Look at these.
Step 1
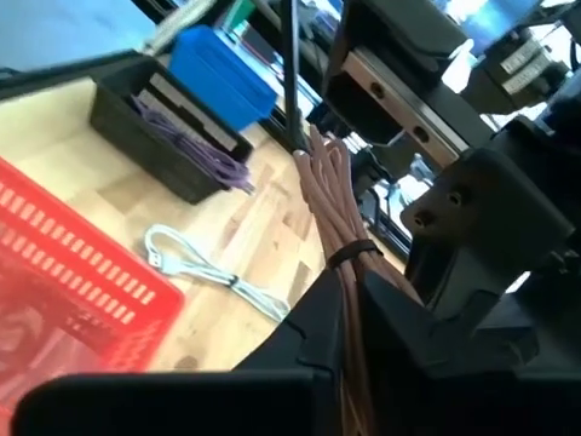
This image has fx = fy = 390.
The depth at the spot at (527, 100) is 38.9 cm.
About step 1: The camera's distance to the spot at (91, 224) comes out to 25.8 cm.
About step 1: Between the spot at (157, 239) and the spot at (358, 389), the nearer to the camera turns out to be the spot at (358, 389).
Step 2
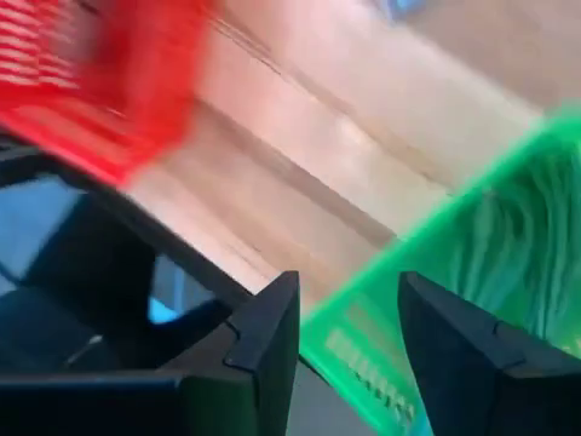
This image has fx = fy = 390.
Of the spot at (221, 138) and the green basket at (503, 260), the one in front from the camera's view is the green basket at (503, 260).
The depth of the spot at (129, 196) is 28.4 cm.
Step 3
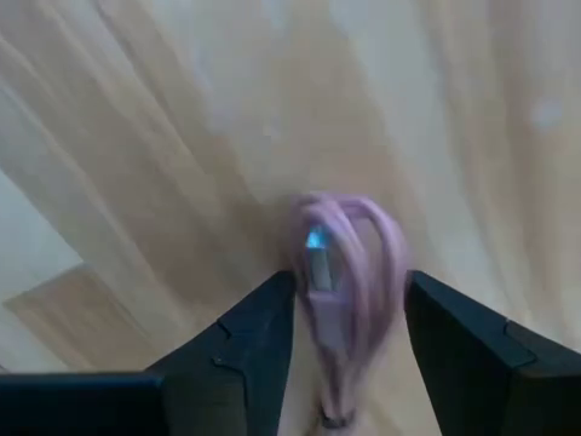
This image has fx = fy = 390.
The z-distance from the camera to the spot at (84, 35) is 9.2 cm.
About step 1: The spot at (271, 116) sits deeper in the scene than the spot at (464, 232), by 55.7 cm.
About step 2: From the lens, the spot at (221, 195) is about 25.3 cm away.
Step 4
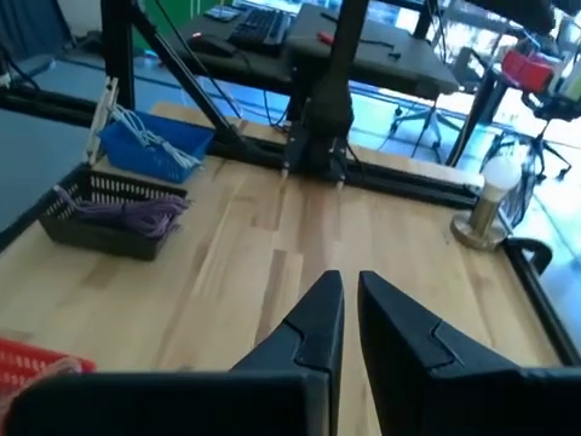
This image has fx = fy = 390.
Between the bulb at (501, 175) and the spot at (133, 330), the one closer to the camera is the spot at (133, 330).
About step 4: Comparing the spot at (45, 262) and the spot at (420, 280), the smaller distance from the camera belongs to the spot at (45, 262).
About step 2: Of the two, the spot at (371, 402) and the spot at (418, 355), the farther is the spot at (371, 402).
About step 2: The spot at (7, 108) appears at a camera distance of 23.6 cm.
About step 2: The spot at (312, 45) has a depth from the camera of 20.2 cm.
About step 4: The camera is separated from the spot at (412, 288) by 56.5 cm.
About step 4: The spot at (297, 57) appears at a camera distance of 101.1 cm.
